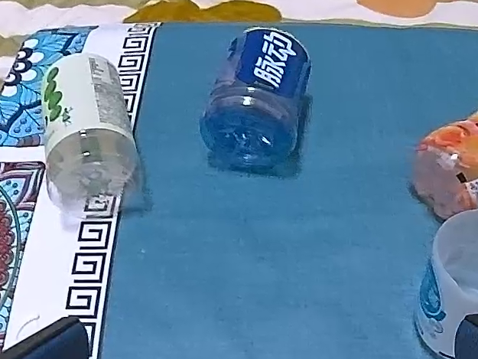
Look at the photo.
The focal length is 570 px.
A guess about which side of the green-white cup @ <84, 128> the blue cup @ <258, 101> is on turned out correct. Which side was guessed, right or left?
Right
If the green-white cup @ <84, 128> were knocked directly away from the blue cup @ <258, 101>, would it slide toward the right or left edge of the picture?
Left
